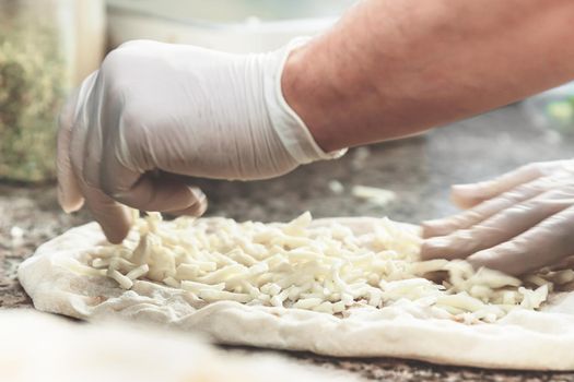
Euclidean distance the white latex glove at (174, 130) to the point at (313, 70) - 92 mm
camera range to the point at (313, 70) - 807 mm
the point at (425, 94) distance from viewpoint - 789 mm
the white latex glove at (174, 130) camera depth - 812 mm
